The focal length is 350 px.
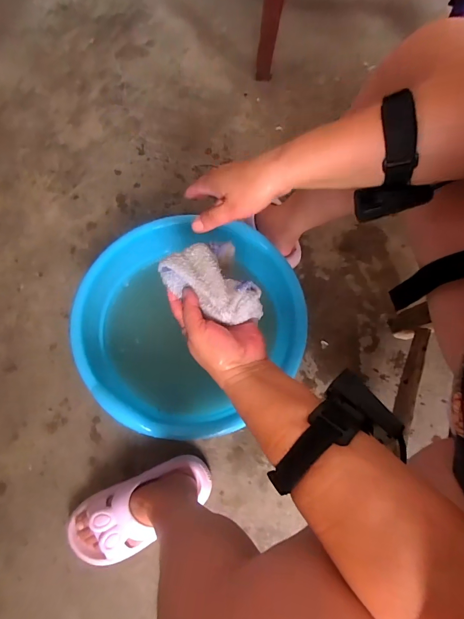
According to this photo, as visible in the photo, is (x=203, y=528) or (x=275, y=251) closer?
(x=203, y=528)

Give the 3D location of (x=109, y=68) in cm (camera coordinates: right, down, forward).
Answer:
(-36.2, -70.4, 102.3)

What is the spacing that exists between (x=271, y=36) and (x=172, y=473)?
1.028 m

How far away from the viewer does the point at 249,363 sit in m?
0.343

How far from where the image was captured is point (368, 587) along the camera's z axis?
8.76 inches

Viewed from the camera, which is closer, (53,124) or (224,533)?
(224,533)

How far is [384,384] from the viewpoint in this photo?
728 mm

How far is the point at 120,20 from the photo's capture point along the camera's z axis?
3.684ft

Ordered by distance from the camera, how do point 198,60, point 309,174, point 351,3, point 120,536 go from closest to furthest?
point 309,174 → point 120,536 → point 198,60 → point 351,3

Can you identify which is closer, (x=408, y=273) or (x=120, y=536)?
(x=120, y=536)

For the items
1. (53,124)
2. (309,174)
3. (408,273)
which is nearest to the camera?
(309,174)

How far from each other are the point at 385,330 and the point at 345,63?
0.832 meters

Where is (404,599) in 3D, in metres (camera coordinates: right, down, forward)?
(0.101, 0.171, 0.206)

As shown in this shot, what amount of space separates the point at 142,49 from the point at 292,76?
465 millimetres

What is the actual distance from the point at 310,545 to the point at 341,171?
1.075 ft

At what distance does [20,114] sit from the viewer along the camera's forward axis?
92.4 centimetres

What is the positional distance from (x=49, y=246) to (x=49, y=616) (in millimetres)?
720

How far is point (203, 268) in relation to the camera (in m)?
0.363

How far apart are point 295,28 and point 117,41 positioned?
0.572 meters

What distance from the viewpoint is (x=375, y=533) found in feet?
0.746

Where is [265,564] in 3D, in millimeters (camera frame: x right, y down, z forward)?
(25, 198, 265)

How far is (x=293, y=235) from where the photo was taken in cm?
71.2

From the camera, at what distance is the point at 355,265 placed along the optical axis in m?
0.809
